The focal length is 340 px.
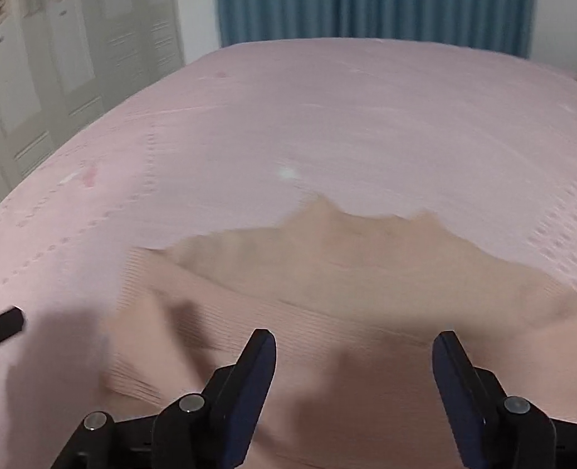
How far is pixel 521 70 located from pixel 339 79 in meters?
0.672

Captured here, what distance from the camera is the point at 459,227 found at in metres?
0.318

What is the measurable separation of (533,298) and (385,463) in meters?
0.180

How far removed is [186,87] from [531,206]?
0.883 metres

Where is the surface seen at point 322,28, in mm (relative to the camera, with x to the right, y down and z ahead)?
(142, -1201, 1742)

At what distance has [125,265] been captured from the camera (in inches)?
13.48

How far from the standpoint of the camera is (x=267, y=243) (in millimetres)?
318

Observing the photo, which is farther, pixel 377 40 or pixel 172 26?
pixel 172 26

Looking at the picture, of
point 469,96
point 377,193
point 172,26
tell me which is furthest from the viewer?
point 172,26

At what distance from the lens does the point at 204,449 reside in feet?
0.213

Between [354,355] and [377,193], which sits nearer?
[354,355]

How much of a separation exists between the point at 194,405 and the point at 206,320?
192 mm

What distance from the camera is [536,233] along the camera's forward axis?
11.59 inches

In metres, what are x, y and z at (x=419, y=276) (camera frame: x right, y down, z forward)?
(0.106, 0.034, 0.264)

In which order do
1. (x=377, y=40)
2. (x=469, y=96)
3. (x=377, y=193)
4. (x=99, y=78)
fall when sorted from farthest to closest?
(x=99, y=78) > (x=377, y=40) > (x=469, y=96) > (x=377, y=193)

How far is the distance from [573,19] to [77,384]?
7.648 ft

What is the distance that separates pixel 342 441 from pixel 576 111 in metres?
0.885

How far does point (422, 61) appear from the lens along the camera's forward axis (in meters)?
0.879

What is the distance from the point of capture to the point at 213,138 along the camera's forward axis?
1.824 ft

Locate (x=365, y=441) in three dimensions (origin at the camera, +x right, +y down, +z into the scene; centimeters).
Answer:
(4.1, 12.3, 17.4)

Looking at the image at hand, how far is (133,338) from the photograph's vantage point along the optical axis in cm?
25.5

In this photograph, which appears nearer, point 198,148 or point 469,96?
point 198,148

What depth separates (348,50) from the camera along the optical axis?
1.022 metres
